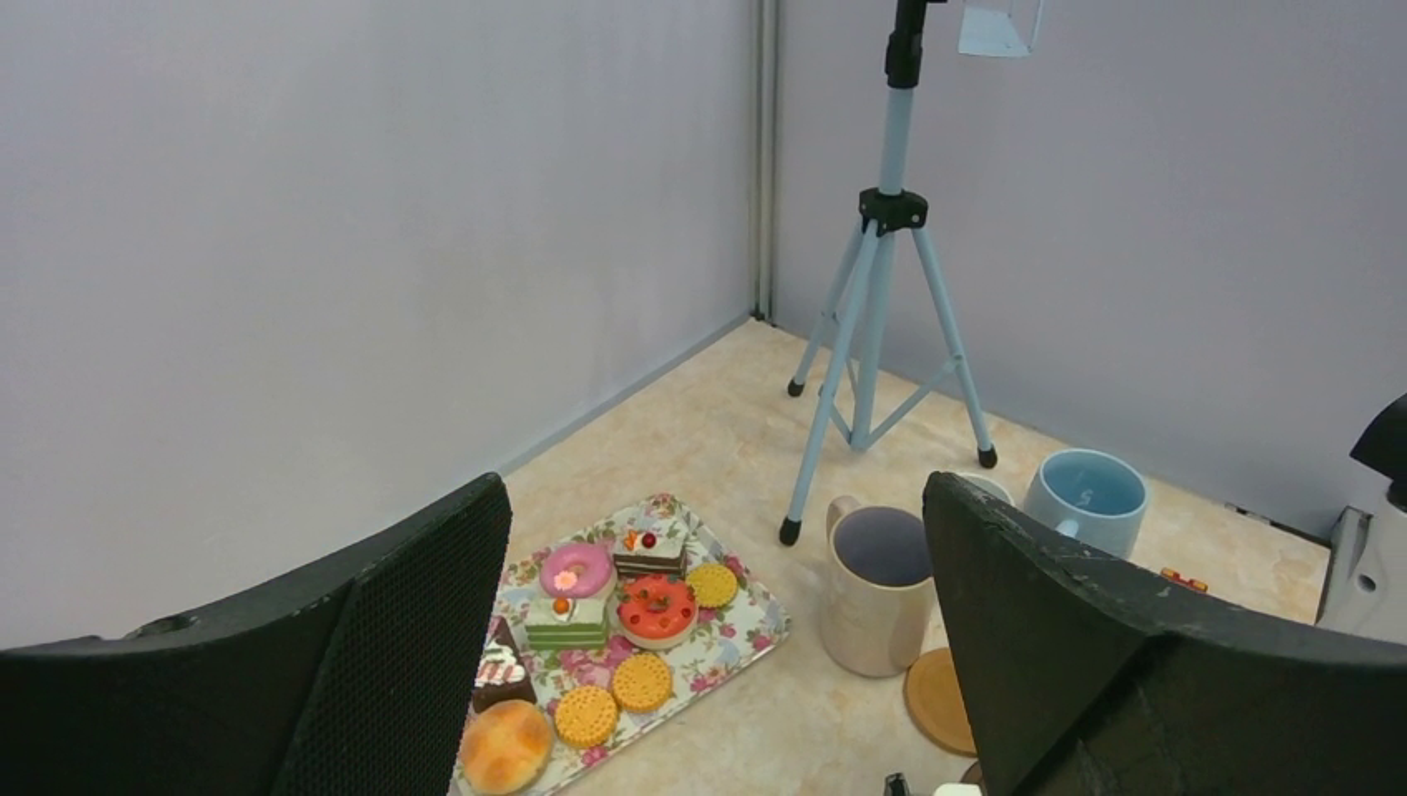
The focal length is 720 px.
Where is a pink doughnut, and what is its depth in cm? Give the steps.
Location: (578, 572)
Endpoints: (541, 570), (613, 570)
Apparent size = 613 - 541 = 72 px
Real size ≈ 6.3 cm
Depth = focal length × real size / apparent size = 720 × 6.3 / 72 = 63.0 cm
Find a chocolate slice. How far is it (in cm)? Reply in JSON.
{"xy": [500, 679], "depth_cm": 54.8}
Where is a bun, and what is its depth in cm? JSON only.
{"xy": [505, 747], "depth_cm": 50.3}
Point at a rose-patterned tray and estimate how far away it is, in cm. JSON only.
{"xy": [745, 629], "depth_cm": 62.0}
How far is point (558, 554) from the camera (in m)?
0.652
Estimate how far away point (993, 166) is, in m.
0.775
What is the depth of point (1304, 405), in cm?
69.0
